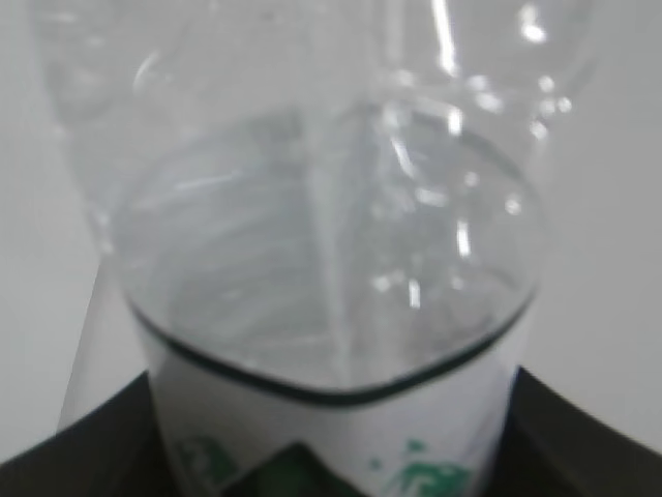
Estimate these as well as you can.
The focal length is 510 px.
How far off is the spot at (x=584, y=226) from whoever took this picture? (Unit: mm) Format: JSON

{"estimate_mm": 352}

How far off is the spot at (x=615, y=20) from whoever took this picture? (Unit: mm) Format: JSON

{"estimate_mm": 359}

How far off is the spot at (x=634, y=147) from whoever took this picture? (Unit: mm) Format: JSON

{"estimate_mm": 346}

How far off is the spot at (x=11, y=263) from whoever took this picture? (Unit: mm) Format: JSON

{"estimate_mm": 428}

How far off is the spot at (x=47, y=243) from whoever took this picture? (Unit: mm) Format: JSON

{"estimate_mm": 471}

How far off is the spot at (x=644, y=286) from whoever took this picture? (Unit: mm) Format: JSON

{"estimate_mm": 330}

